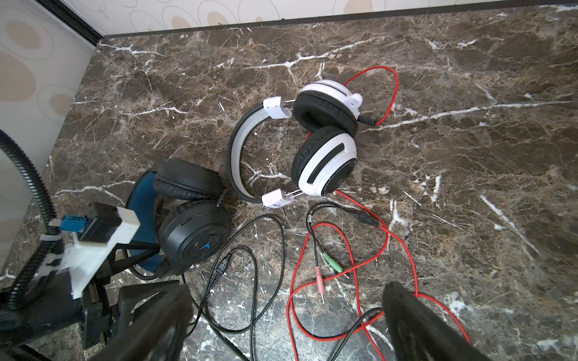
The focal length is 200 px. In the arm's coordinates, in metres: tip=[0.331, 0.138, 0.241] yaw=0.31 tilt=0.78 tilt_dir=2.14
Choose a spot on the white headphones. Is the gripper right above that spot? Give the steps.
White headphones: at (325, 163)
Where the gripper would land: (324, 257)
Gap right in the image ~ 0.015 m
Gap up in the image ~ 0.106 m
Image right, in the arm's axes = (cos(yaw), sin(yaw)) = (cos(0.31), sin(0.31)) = (0.952, 0.305)
Image up, in the arm's axes = (-sin(yaw), cos(yaw)) = (-0.305, 0.952)
Move = gap right * image right + gap up * image up = 0.015 * (0.952, 0.305) + 0.106 * (-0.305, 0.952) = (-0.018, 0.105) m
Goal = tip + move = (0.331, 0.138) + (-0.018, 0.105) = (0.313, 0.243) m
Distance to move = sqrt((-0.018)**2 + 0.105**2) = 0.107 m
Lined up (within 0.02 m)? 0.107 >= 0.02, so no
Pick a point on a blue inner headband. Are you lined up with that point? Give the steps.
Blue inner headband: at (140, 203)
Where the gripper would land: (324, 257)
Gap right in the image ~ -0.324 m
Gap up in the image ~ 0.086 m
Image right, in the arm's axes = (cos(yaw), sin(yaw)) = (cos(0.31), sin(0.31)) = (0.952, 0.305)
Image up, in the arm's axes = (-sin(yaw), cos(yaw)) = (-0.305, 0.952)
Move = gap right * image right + gap up * image up = -0.324 * (0.952, 0.305) + 0.086 * (-0.305, 0.952) = (-0.335, -0.017) m
Goal = tip + move = (0.331, 0.138) + (-0.335, -0.017) = (-0.004, 0.121) m
Distance to move = sqrt((-0.335)**2 + (-0.017)**2) = 0.335 m
Lined up (within 0.02 m)? 0.335 >= 0.02, so no
